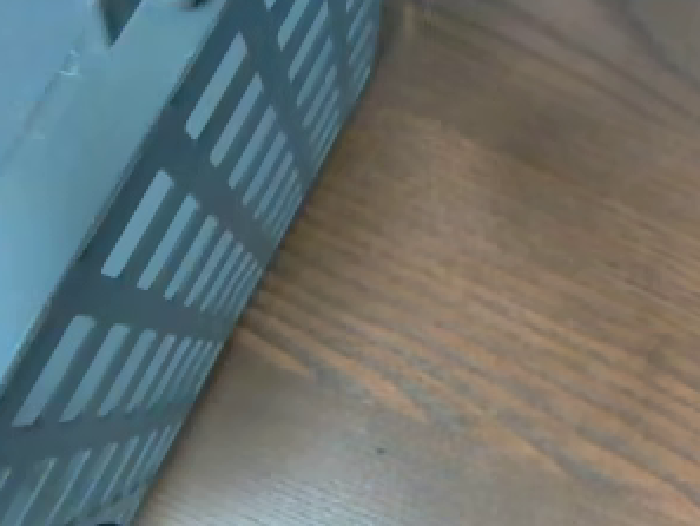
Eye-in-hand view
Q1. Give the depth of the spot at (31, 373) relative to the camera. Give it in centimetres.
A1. 17.1 cm

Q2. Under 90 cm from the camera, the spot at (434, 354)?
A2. yes

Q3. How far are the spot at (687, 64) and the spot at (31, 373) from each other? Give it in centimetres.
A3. 35.7 cm

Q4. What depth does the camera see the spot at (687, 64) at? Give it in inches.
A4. 15.5 in

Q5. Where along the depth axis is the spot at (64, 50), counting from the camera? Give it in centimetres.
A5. 42.4 cm

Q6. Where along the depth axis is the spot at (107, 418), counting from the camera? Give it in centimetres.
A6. 24.0 cm

